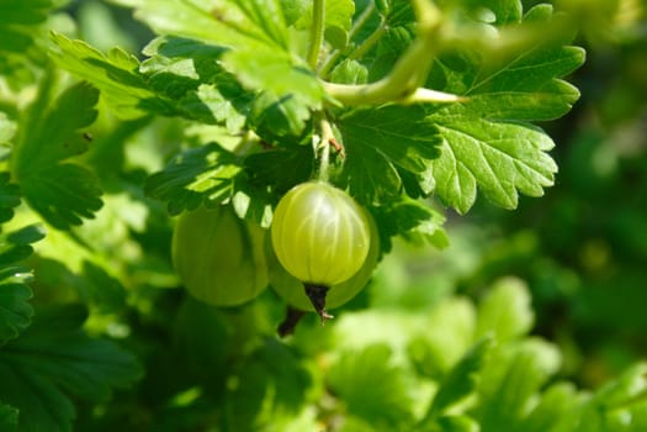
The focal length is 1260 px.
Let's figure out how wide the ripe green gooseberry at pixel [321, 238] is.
15 mm.
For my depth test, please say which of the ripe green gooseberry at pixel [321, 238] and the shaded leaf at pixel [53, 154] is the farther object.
The shaded leaf.
